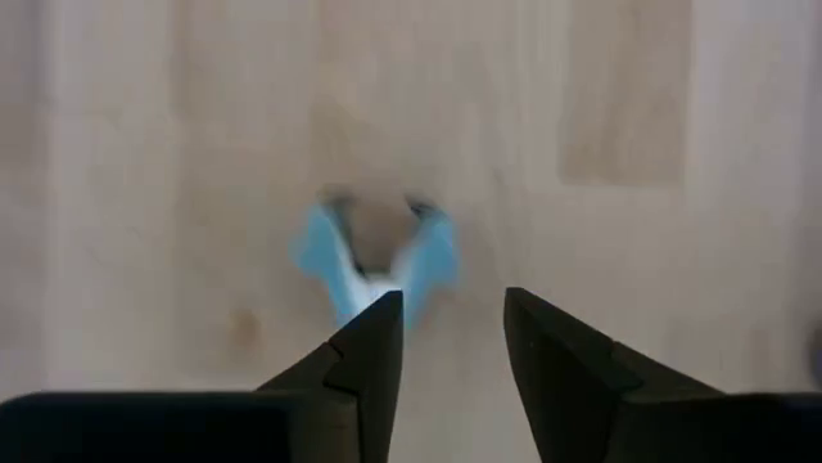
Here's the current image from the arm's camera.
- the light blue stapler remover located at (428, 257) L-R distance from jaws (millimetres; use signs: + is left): +5
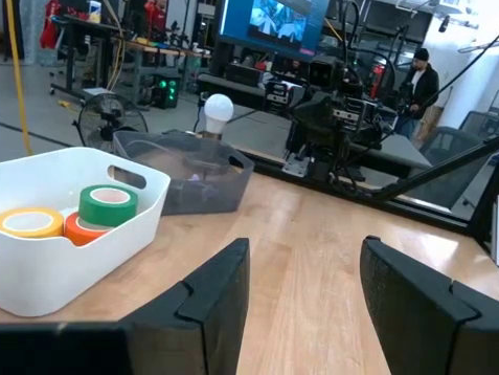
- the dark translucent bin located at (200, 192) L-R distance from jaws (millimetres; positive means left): +115
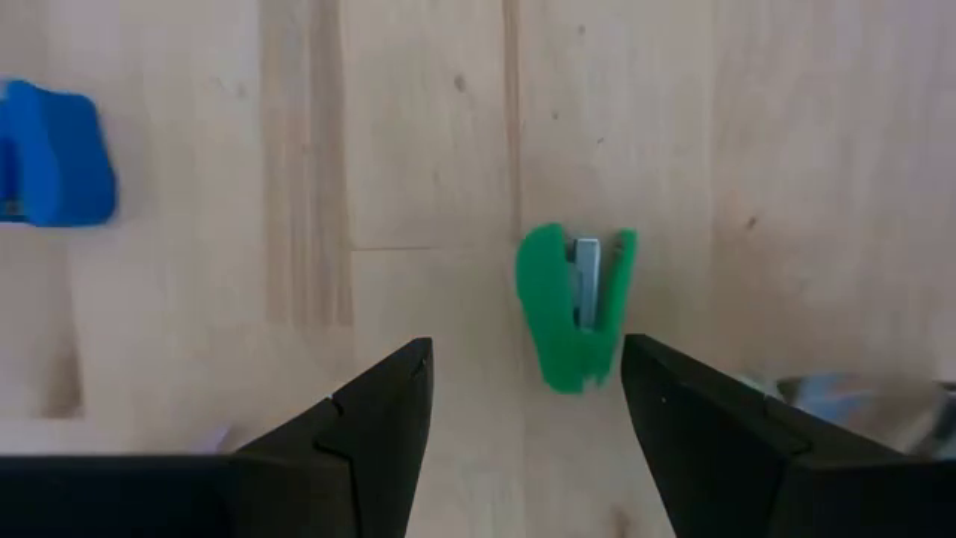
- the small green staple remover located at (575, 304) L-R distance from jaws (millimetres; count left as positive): -13
